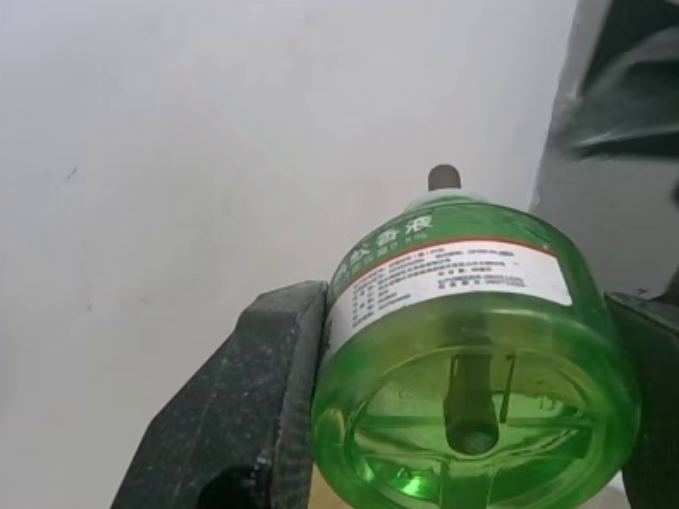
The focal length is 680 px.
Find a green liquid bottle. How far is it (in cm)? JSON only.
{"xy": [458, 392], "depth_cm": 8.3}
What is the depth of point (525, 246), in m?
0.090
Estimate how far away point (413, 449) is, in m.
0.090
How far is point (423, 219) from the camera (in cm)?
9.9
